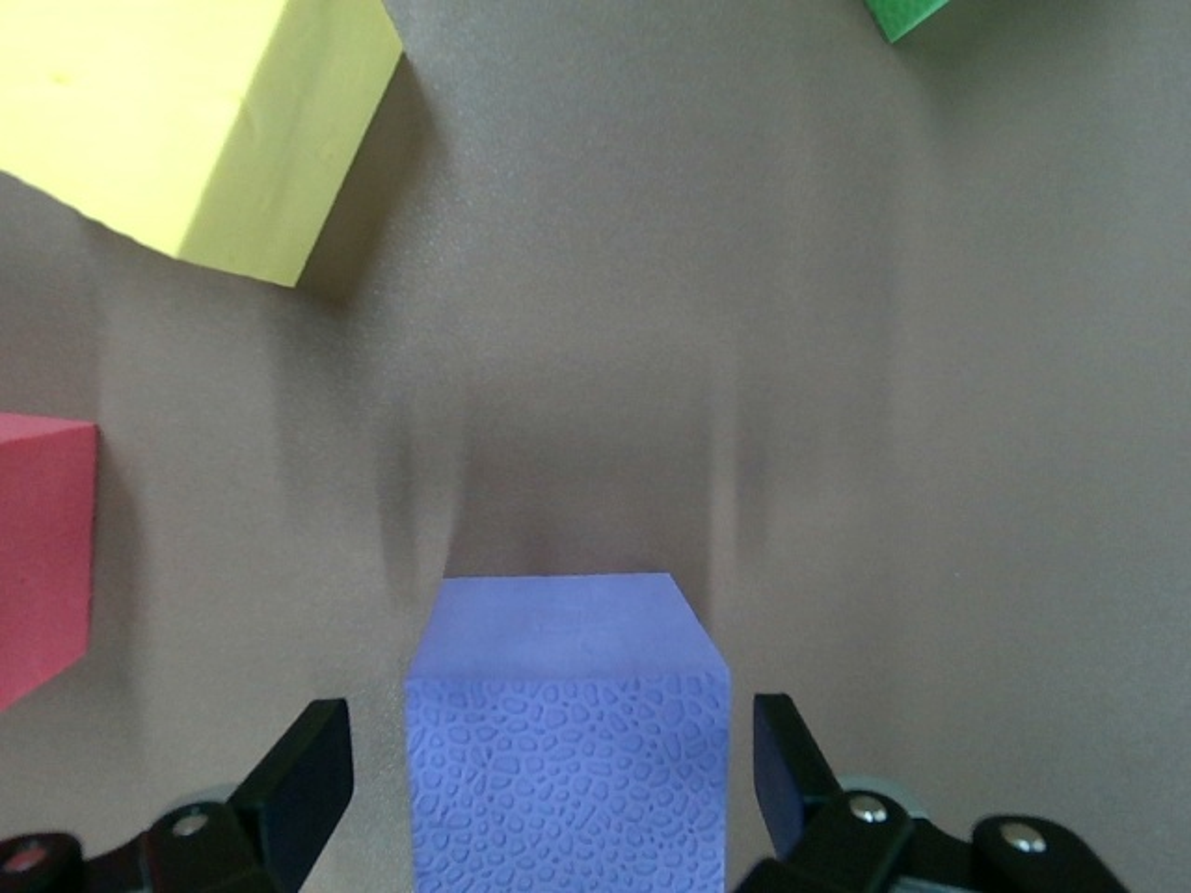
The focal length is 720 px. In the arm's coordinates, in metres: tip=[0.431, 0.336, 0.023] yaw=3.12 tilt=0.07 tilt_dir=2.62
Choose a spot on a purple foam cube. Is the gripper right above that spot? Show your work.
Purple foam cube: at (568, 737)
Going straight down, the gripper lands at: (552, 711)
Offset right in the image ≈ 0.004 m
Offset up in the image ≈ 0.012 m (measured parallel to the ground, though from here the point appears below the landing spot)
Image right, in the arm's axes = (cos(yaw), sin(yaw)) = (cos(3.12), sin(3.12)) = (-1.000, 0.022)
Image up, in the arm's axes = (-sin(yaw), cos(yaw)) = (-0.022, -1.000)
Move = offset right × image right + offset up × image up = 0.004 × (-1.000, 0.022) + 0.012 × (-0.022, -1.000) = (-0.004, -0.012) m
Target = tip + move = (0.431, 0.336) + (-0.004, -0.012) = (0.427, 0.324) m
Length of the move = √((-0.004)² + (-0.012)²) = 0.013 m
Lined up (within 0.02 m)? 0.013 < 0.02, so yes
